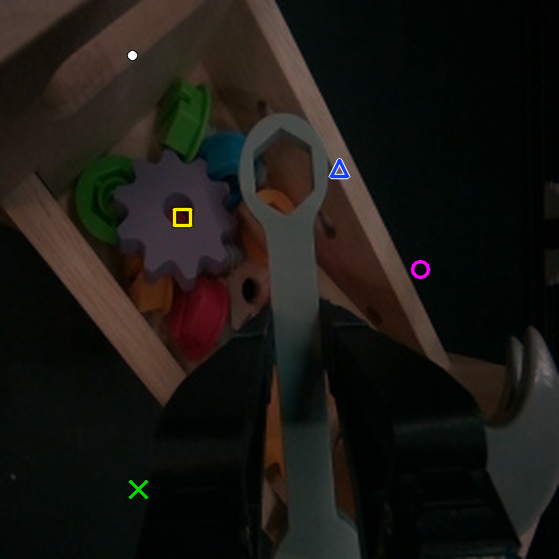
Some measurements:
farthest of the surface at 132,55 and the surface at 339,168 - The surface at 339,168
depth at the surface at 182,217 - 16.7 centimeters
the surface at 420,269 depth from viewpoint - 27.2 centimeters
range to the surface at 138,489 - 19.1 centimeters
